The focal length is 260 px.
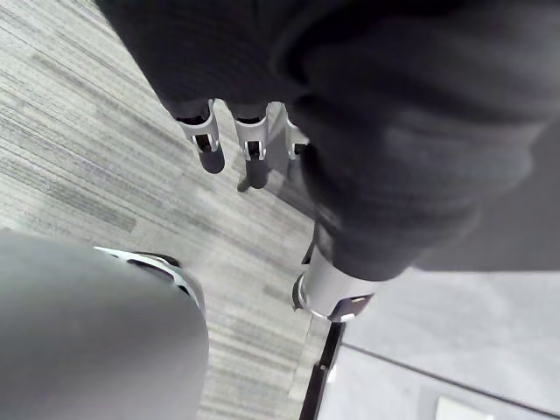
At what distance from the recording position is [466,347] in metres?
0.501

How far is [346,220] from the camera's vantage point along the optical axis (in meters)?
0.082

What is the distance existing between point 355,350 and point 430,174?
0.762 m

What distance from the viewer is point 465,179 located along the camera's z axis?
61mm

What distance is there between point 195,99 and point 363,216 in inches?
2.63

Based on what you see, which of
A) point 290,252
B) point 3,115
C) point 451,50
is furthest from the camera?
point 290,252

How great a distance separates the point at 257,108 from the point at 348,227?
0.197ft

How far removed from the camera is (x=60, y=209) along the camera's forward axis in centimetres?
51.8

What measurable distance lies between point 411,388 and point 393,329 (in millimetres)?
125

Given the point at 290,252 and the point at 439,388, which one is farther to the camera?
the point at 290,252

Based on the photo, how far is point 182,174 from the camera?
63.0cm

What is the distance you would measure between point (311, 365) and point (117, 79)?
868 millimetres

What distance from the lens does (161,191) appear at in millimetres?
605

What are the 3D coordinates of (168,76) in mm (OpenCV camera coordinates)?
(-35, -42, 79)

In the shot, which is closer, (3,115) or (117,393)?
(117,393)

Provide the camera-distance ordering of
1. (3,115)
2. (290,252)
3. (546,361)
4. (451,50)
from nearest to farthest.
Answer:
1. (451,50)
2. (546,361)
3. (3,115)
4. (290,252)

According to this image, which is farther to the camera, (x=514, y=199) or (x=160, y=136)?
(x=160, y=136)

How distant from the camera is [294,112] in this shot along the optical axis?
7.7 centimetres

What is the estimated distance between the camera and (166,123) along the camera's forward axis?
0.625 metres

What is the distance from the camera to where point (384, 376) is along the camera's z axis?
61.4 cm

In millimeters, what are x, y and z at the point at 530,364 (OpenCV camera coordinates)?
(387, 232, 415)

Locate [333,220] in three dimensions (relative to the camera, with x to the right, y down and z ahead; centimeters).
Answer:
(1.5, 0.1, 8.4)

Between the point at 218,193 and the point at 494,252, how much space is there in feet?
2.035
